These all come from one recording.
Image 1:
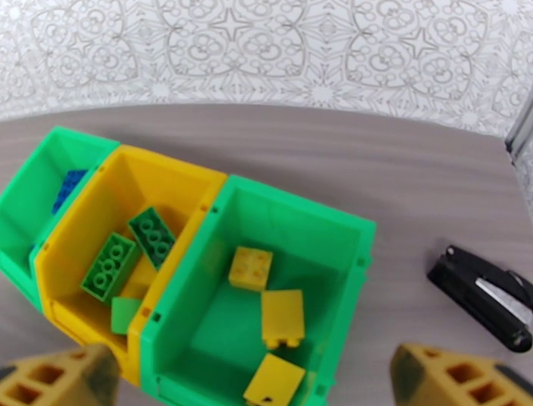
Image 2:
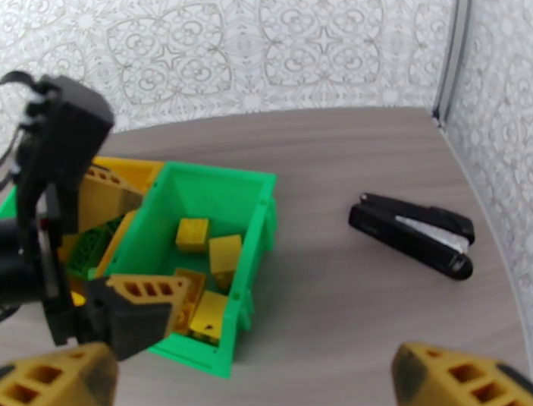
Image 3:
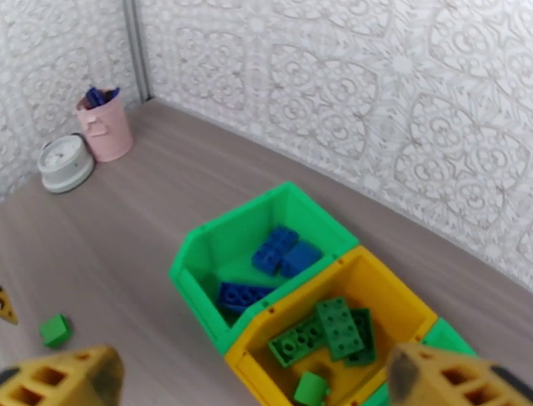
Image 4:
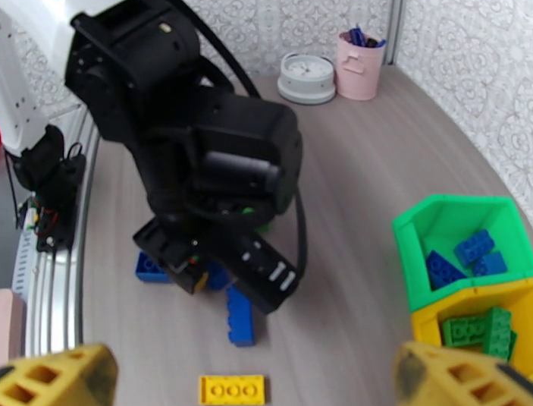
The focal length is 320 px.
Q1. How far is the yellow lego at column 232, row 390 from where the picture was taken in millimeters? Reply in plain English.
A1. It's about 273 mm away.

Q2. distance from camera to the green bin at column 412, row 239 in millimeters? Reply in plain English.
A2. Depth: 338 mm.

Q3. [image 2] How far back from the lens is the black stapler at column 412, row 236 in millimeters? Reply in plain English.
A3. The black stapler at column 412, row 236 sits about 300 mm away.

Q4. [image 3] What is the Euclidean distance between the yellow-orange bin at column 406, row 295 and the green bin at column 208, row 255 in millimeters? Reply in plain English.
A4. 225 mm

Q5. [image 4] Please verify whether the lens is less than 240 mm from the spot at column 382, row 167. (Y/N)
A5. N

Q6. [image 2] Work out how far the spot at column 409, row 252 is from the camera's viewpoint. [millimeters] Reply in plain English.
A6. It's about 309 mm away.

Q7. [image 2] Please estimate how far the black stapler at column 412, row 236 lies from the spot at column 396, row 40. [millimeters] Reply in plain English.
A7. Roughly 326 mm.

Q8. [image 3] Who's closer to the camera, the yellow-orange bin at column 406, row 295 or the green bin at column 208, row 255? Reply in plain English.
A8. It looks like the yellow-orange bin is nearer.

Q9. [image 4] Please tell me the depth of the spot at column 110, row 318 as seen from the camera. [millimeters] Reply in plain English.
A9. I'd estimate 325 mm.

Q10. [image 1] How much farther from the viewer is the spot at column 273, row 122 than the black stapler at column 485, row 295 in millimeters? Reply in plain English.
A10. About 170 mm further away.

